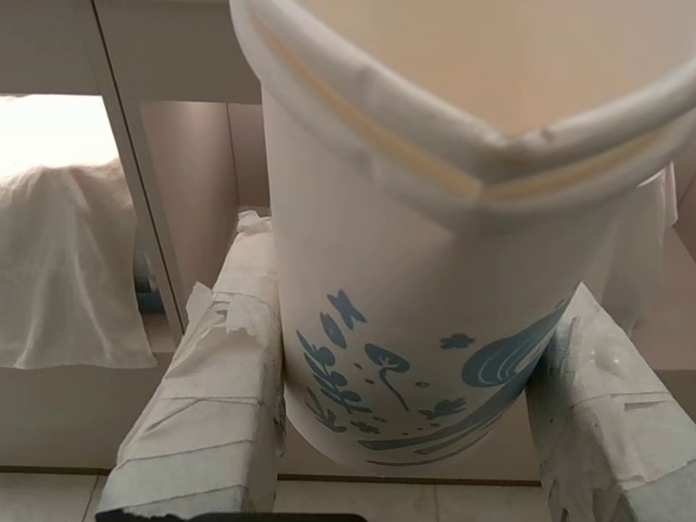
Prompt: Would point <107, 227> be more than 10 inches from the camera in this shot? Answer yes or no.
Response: yes

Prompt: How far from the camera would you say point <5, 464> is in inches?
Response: 40.6 inches

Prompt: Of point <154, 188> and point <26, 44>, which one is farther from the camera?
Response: point <154, 188>

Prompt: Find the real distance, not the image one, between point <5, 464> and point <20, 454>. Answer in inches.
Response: 2.7 inches

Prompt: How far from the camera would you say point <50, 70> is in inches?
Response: 19.6 inches

